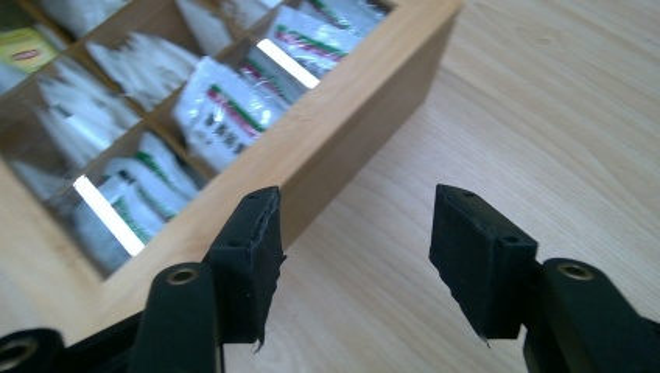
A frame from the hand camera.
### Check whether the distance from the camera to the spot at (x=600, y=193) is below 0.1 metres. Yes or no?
no

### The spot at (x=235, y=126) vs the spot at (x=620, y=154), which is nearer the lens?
the spot at (x=235, y=126)

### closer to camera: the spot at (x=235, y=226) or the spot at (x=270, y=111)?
the spot at (x=235, y=226)

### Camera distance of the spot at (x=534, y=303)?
0.070 metres

